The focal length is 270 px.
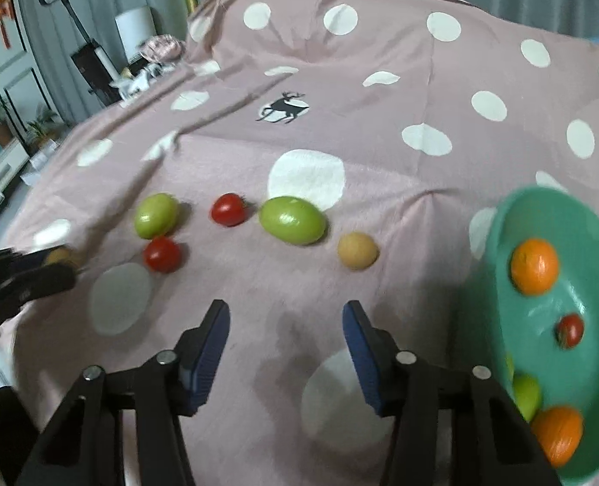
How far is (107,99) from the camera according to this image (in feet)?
3.149

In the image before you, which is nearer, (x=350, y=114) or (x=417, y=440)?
(x=417, y=440)

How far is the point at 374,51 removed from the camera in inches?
15.38

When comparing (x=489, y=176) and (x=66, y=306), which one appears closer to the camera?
(x=66, y=306)

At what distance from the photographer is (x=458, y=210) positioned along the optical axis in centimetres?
19.3

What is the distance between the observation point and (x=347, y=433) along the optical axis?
0.362 ft

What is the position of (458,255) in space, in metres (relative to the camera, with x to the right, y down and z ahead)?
(0.125, 0.010, 0.182)

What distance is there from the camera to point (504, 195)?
8.99 inches

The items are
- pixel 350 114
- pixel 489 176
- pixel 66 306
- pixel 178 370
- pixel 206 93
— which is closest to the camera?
pixel 178 370

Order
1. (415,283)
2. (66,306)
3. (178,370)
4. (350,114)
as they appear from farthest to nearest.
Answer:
1. (350,114)
2. (66,306)
3. (415,283)
4. (178,370)

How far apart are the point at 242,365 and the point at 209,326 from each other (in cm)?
7.8

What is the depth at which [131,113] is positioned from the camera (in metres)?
0.379

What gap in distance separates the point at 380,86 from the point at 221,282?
1.261ft

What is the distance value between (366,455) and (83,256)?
0.883ft

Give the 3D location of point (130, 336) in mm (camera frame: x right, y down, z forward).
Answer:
(-130, 73, 166)

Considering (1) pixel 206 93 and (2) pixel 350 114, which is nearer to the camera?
(2) pixel 350 114

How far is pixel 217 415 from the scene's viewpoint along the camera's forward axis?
0.438 feet

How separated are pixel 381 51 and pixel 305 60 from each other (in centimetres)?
15.9

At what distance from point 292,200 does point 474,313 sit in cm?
14.4

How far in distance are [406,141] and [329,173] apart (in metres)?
0.133

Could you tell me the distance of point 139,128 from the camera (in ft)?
1.164

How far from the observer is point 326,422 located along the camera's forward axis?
12.4cm

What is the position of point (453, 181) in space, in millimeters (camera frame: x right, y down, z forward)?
(163, -64, 242)
